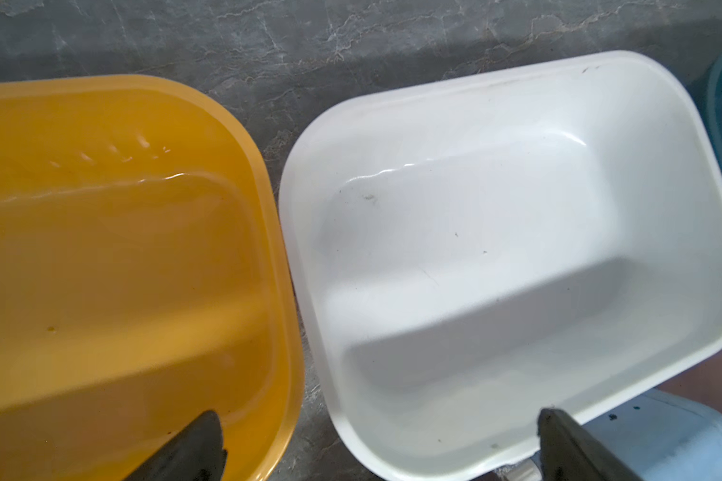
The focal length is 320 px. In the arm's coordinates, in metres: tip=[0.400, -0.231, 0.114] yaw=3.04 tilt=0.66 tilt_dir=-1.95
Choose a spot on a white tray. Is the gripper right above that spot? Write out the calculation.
White tray: at (517, 250)
Spot straight below the gripper: (341, 369)
Gap right in the image ≈ 0.120 m
Gap up in the image ≈ 0.071 m
Image right, in the arm's axes = (cos(yaw), sin(yaw)) = (cos(3.04), sin(3.04)) = (-0.995, 0.101)
Image up, in the arm's axes = (-sin(yaw), cos(yaw)) = (-0.101, -0.995)
Move = gap right × image right + gap up × image up = 0.120 × (-0.995, 0.101) + 0.071 × (-0.101, -0.995) = (-0.127, -0.059) m
New position = tip + move = (0.400, -0.231) + (-0.127, -0.059) = (0.273, -0.290) m
Distance to move = √((-0.127)² + (-0.059)²) = 0.140 m
Lined up (within 0.02 m)? 0.140 ≥ 0.02, so no
